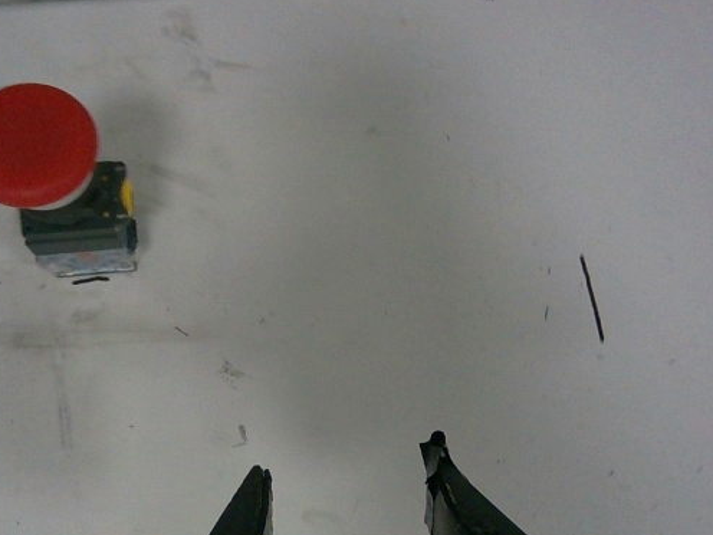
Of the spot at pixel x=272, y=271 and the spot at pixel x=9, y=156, the spot at pixel x=272, y=271 is lower.
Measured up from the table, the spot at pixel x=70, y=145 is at 7.3 cm.
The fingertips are 12.2 cm off the table.
